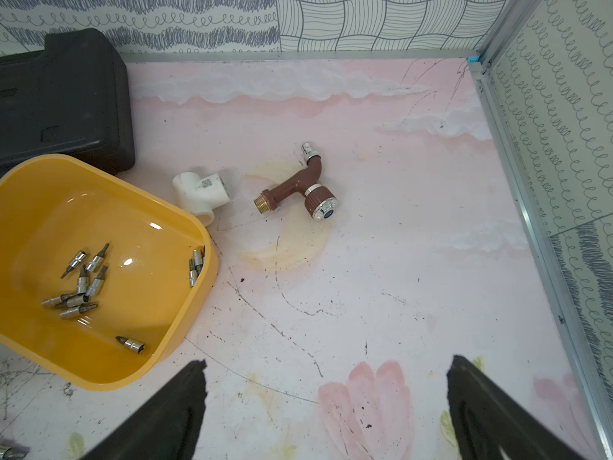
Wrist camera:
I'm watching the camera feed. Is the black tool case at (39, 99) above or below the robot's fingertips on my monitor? above
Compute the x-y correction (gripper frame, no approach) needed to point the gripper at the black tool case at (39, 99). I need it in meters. left 0.342; up 0.076
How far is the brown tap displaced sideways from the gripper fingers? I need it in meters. left 0.036
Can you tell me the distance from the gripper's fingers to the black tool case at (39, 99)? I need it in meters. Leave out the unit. 0.443
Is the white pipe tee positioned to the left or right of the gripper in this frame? left
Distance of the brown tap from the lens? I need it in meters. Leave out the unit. 0.339
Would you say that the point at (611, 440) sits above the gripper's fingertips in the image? no
